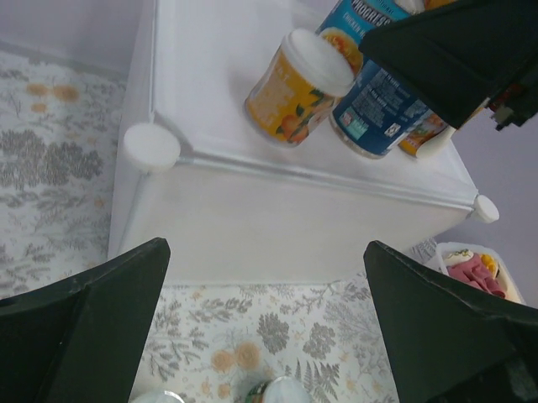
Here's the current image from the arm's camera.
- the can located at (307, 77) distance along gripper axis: 14.1 cm
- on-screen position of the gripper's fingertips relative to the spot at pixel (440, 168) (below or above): Below
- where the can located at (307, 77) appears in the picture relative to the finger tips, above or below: Above
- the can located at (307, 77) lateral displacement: Right 3.0 cm
